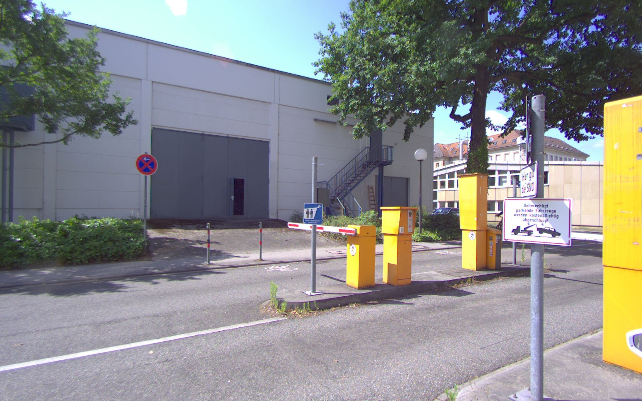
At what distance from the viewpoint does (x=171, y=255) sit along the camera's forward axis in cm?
935

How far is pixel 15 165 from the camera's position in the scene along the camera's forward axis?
41.9ft

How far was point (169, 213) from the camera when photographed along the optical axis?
1573 centimetres

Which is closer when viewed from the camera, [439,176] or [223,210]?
[223,210]

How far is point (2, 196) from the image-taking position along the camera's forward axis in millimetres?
12050

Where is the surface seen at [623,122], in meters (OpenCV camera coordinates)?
(2.57, -0.67, 2.82)

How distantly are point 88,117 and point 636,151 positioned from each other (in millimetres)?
12494

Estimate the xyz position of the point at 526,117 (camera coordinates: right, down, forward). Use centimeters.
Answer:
(142, -57, 230)

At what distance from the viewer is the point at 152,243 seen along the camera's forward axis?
10255 mm

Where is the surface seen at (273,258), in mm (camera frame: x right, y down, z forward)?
(-1388, 1488, 9113)

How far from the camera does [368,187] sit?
21.5m

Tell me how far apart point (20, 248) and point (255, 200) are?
1081 centimetres

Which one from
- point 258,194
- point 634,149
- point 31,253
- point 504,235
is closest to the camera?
point 504,235

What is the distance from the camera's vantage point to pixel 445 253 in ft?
34.3

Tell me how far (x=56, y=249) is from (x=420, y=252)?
1006cm

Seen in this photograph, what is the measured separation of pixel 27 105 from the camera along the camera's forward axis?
335 inches

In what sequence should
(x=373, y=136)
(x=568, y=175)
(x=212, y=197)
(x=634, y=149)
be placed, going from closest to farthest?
(x=634, y=149) < (x=212, y=197) < (x=373, y=136) < (x=568, y=175)

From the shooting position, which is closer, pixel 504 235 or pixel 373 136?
pixel 504 235

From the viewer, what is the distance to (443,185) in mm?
40351

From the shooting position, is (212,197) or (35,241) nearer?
(35,241)

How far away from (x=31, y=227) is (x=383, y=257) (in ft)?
29.7

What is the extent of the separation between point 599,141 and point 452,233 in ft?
42.6

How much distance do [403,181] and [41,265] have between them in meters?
20.1
